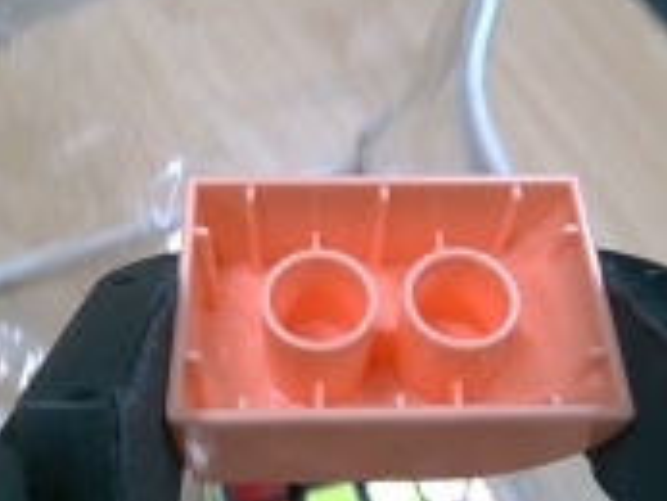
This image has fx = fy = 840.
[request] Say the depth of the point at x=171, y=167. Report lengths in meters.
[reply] Its depth is about 0.35 m.
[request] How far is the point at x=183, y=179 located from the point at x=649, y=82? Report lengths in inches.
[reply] approx 10 in
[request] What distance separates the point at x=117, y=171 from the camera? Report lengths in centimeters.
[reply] Approximately 35 cm.
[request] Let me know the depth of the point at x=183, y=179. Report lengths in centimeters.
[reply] That's 35 cm.
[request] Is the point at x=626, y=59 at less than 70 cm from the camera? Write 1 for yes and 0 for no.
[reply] 1
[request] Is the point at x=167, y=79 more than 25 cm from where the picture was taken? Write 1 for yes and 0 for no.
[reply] 1
